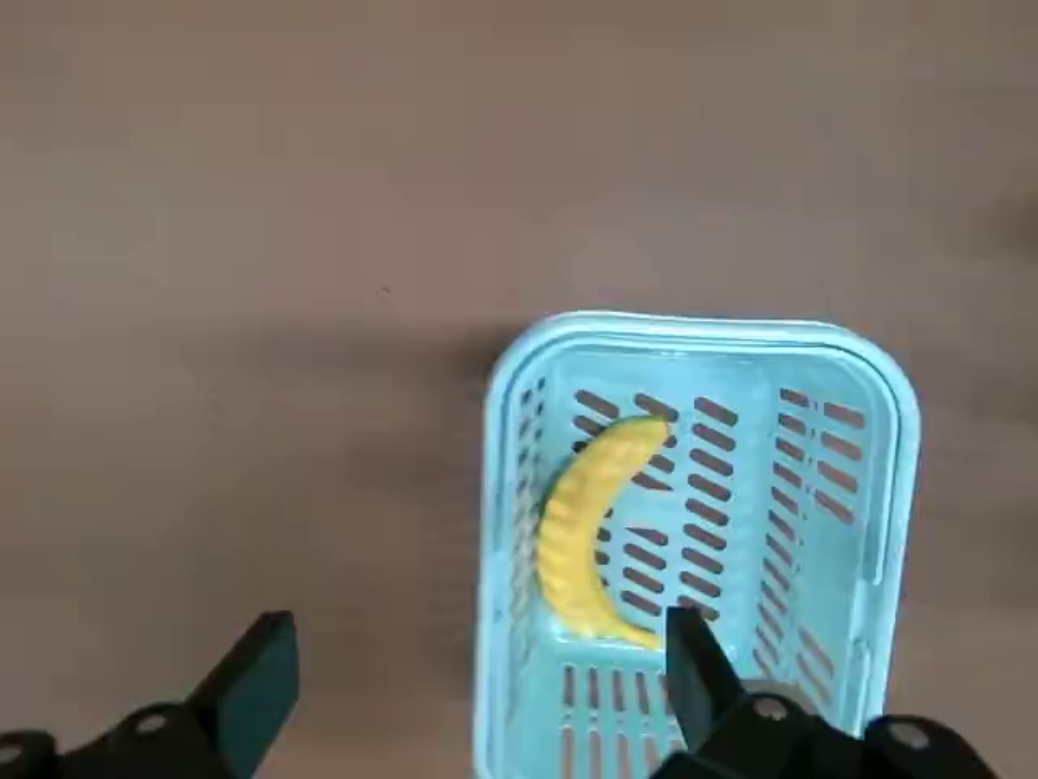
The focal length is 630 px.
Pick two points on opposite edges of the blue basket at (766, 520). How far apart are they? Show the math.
Actual size: about 19.5 cm
Opposite edges: (482, 543), (902, 558)
Size in the image = sqrt((902 - 482)^2 + (558 - 543)^2) = 420 px
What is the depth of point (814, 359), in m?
0.295
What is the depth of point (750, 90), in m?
0.406
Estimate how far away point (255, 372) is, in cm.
45.7
